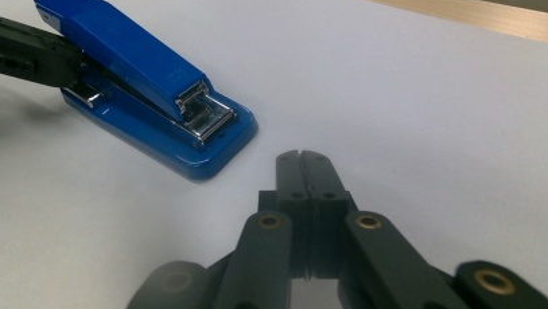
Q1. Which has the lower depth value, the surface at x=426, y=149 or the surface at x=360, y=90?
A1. surface at x=426, y=149

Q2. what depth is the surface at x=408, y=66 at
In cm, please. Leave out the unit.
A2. 19.5

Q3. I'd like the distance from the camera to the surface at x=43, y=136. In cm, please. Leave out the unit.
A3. 17.1

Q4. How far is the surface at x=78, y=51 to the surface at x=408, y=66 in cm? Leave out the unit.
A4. 20.2

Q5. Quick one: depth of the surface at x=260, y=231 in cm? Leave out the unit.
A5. 6.2

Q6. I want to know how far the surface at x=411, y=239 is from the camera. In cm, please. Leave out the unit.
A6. 12.1

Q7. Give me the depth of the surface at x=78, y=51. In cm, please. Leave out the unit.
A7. 16.4

